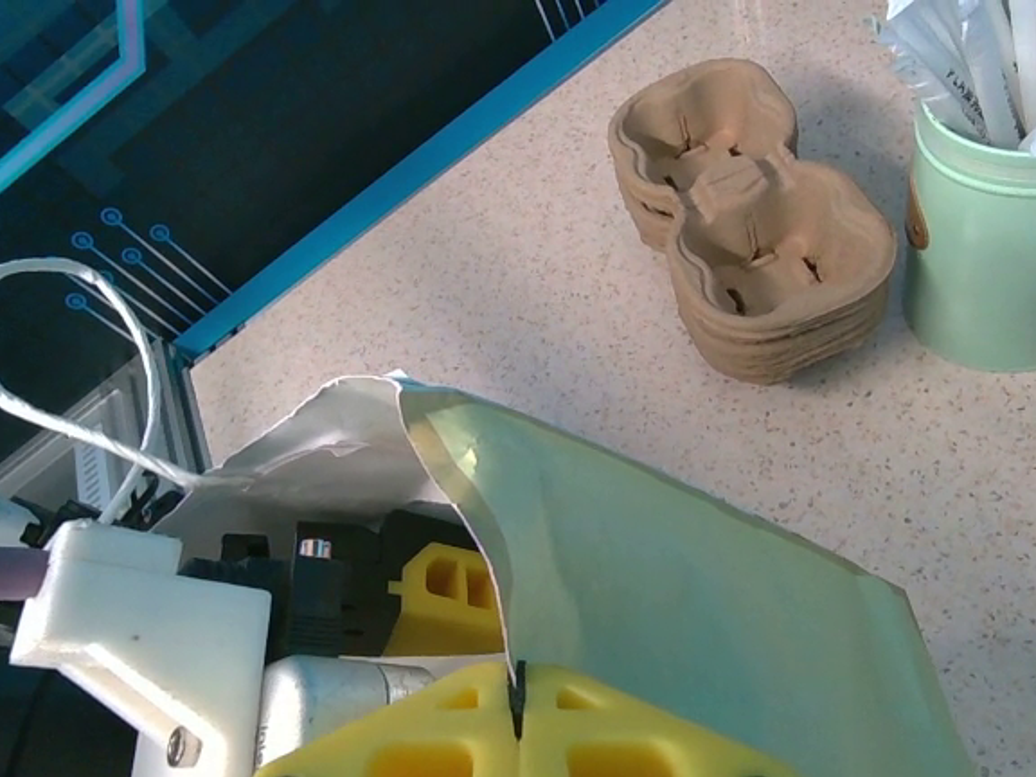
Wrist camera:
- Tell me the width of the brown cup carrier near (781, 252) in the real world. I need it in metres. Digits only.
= 0.102
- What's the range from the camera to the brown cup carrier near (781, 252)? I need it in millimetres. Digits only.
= 419
